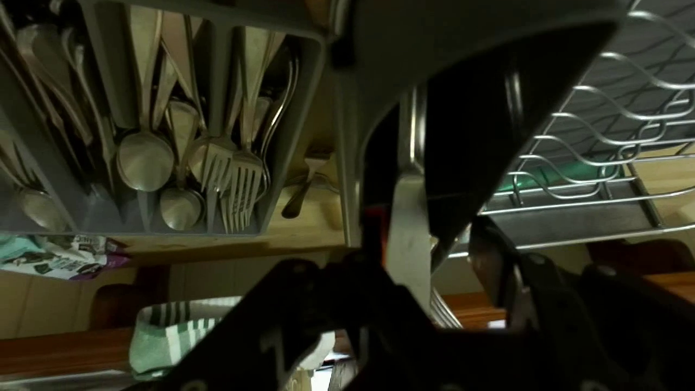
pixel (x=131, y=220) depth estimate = 0.427 m
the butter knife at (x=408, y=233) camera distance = 0.181 m
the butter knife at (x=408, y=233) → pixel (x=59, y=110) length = 0.264 m
